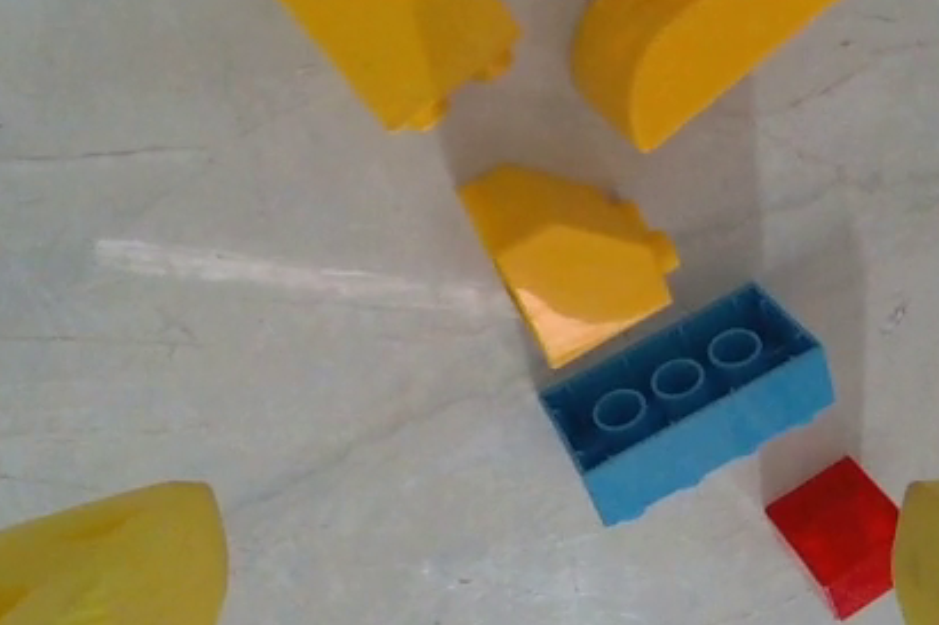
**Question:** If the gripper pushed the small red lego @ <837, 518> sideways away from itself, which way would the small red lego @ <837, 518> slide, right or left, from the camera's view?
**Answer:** Right.

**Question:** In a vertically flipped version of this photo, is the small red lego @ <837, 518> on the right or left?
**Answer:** Right.

